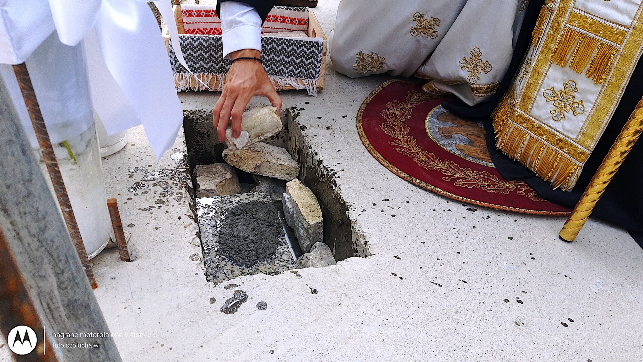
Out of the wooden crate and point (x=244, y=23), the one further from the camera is the wooden crate.
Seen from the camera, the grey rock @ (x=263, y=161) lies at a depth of 148 cm.
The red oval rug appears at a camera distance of 146 cm.
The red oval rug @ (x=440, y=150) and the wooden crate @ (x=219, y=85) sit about 64 cm from each other.
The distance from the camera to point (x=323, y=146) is 144 cm.
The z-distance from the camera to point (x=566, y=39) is 127 cm.
